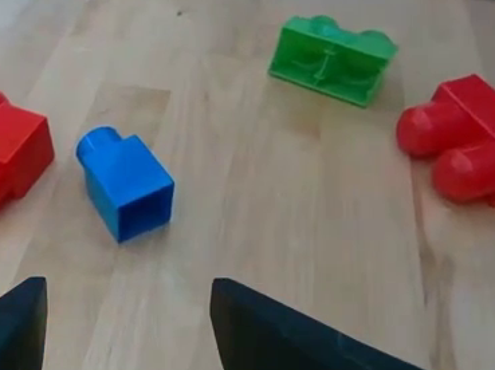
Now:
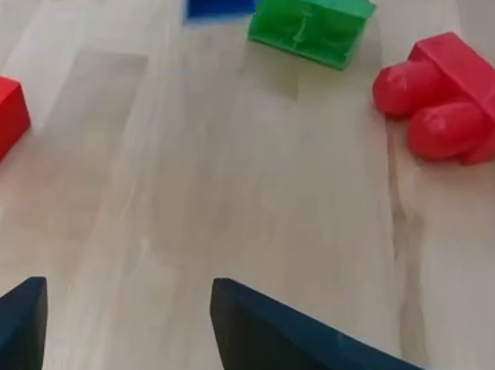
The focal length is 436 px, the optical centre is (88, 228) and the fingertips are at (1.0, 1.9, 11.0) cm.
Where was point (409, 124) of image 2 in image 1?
[435, 165]
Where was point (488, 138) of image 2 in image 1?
out of view
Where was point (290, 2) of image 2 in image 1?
[311, 40]
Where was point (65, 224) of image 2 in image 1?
[90, 259]
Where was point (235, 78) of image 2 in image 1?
[257, 114]
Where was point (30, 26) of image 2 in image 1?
[52, 59]
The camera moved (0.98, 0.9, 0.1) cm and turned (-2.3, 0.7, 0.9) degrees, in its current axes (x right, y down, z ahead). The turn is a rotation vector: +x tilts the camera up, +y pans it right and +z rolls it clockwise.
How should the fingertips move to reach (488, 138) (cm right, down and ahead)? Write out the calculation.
Same point in image 1: out of view, so can't triangulate
Depth ≈ 20.2 cm
Right of the camera ≈ 18.8 cm
Down from the camera ≈ -4.2 cm
Offset = (right, down, depth) - fingertips = (18.8, -4.2, 20.2) - (1.0, 1.9, 11.0) = (17.8, -6.1, 9.2) cm
Between the fingers? no
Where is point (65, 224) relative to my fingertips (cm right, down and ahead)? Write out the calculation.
Same point in image 1: (90, 259)
Lens distortion: small
Corrected for the turn = (90, 259) rotated by (2.3, -0.7, -0.9) degrees = (85, 241)
Parallax in x = 85 - 65 = 20 px
Pixels from centre = 85 - 88 = -3 px
Depth = (focal length · move right - pixels from centre · move ahead) / parallax = (436 · 0.98 - (-3) · 0.1) / 20 = (427.28 - (-0.3)) / 20 = 427.58 / 20 = 21.4 cm
Right of the camera = (x - centre x) · depth / focal length = (65 - 88) · 21.4 / 436 = -1.1 cm
Down from the camera = (y - centre y) · depth / focal length = (224 - 228) · 21.4 / 436 = -0.2 cm
Offset = (right, down, depth) - fingertips = (-1.1, -0.2, 21.4) - (1.0, 1.9, 11.0) = (-2.1, -2.1, 10.4) cm
Between the fingers? no
